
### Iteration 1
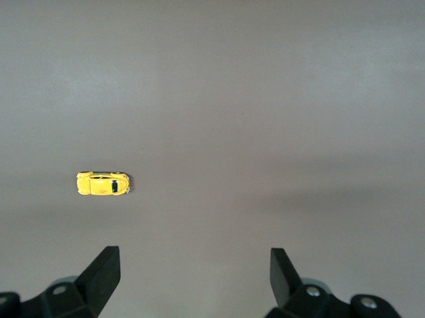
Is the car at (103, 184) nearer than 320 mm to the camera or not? No
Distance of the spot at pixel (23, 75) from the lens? Looks like 501 mm.
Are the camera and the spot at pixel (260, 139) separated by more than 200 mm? Yes
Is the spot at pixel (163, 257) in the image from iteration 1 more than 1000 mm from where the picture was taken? No
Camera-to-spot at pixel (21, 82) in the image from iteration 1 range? The camera is 504 mm from the spot at pixel (21, 82) in the image from iteration 1.

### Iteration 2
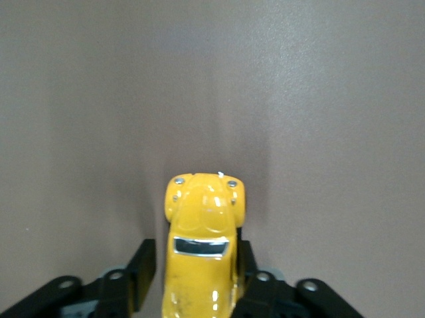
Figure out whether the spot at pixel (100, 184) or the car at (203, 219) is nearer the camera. The car at (203, 219) is the nearer one.
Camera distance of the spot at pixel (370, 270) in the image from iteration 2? Estimated at 160 mm.
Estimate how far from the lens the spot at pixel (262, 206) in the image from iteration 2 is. I'd say 161 mm.
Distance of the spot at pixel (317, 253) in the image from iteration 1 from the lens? Its depth is about 566 mm.
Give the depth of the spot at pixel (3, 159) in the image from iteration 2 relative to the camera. It's roughly 164 mm from the lens.
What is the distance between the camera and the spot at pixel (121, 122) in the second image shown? I'd estimate 161 mm.
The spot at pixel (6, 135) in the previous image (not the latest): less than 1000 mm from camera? Yes
